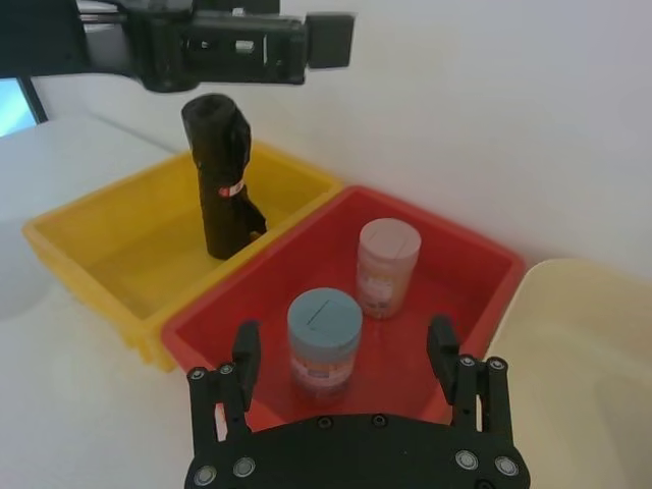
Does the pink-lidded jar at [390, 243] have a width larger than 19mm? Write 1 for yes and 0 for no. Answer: 1
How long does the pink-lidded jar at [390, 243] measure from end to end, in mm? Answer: Approximately 89mm.
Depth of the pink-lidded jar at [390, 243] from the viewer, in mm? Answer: Approximately 323mm.
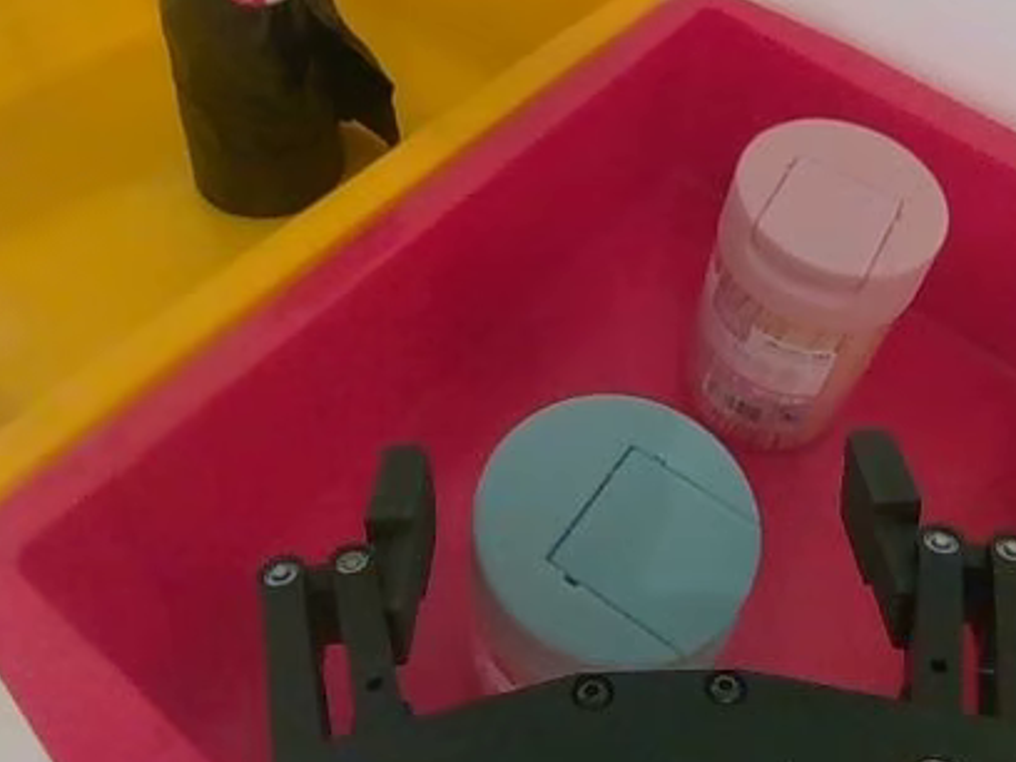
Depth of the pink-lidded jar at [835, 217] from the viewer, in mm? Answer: Approximately 218mm.
